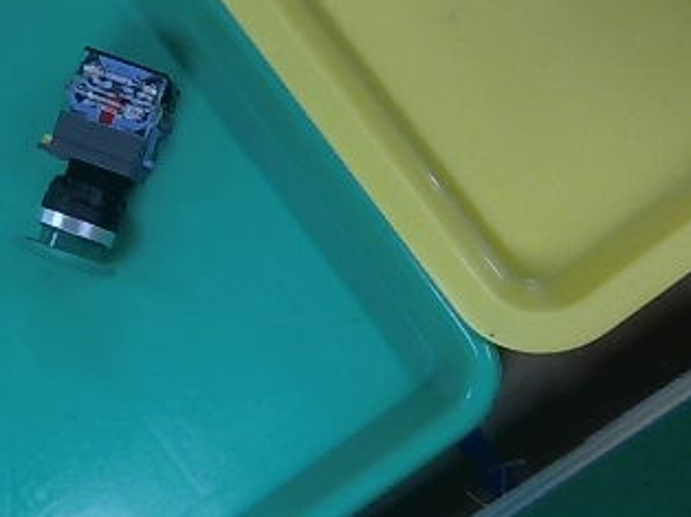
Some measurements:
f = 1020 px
The distance between the lens and the spot at pixel (91,29) is 0.383m.
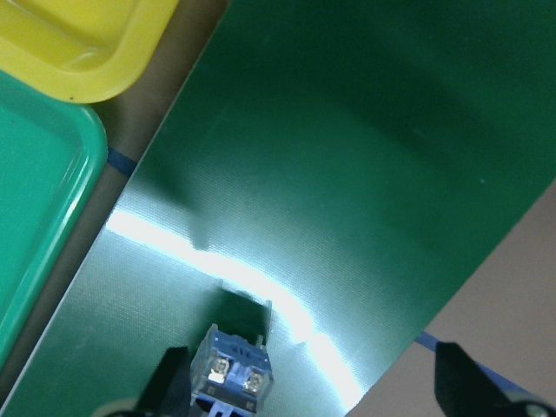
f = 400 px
The distance between the lens and the spot at pixel (100,104) is 0.217m.
